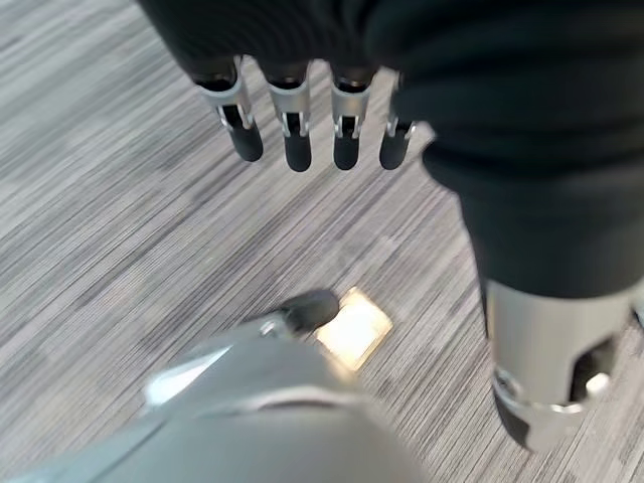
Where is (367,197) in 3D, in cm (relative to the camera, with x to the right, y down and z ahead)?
(8.0, -12.8, 65.1)

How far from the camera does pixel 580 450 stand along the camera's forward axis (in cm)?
62.4

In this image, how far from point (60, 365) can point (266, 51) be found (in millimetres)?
666

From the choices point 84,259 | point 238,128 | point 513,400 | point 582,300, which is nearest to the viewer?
point 582,300

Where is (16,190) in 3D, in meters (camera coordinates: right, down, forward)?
(-0.576, -0.127, 0.578)

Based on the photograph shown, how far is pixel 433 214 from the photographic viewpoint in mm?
668

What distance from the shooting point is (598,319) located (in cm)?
6.6

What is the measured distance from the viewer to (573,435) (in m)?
0.63

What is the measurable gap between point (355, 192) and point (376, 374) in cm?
35.9

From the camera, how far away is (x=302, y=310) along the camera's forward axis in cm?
54.3

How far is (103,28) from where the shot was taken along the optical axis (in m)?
0.67

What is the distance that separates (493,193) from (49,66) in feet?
3.03

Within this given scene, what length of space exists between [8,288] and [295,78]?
67.9 centimetres

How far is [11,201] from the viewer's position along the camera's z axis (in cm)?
57.2

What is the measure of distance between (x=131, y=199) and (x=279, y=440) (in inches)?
22.99

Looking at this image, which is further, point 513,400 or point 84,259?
point 84,259

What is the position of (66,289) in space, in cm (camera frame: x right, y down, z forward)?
(-45.8, 5.2, 55.2)

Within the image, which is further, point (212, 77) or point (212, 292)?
point (212, 292)

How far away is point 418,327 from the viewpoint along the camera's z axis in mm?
613

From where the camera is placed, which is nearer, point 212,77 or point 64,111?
point 212,77

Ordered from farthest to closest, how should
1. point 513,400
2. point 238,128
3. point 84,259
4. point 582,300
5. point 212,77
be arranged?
point 84,259, point 238,128, point 212,77, point 513,400, point 582,300

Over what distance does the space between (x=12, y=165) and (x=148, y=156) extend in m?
0.25

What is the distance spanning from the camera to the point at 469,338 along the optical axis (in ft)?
2.06
